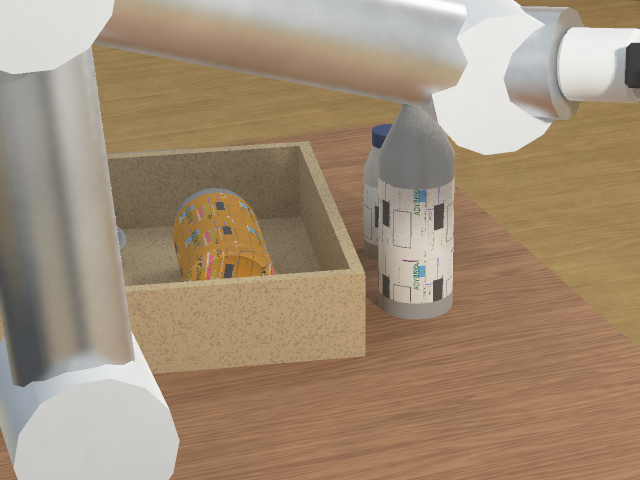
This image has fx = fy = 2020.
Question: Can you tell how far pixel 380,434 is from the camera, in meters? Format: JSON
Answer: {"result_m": 1.54}

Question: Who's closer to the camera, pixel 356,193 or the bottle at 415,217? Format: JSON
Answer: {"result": "bottle at 415,217"}

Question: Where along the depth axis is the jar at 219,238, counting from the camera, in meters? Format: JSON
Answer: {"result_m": 1.68}

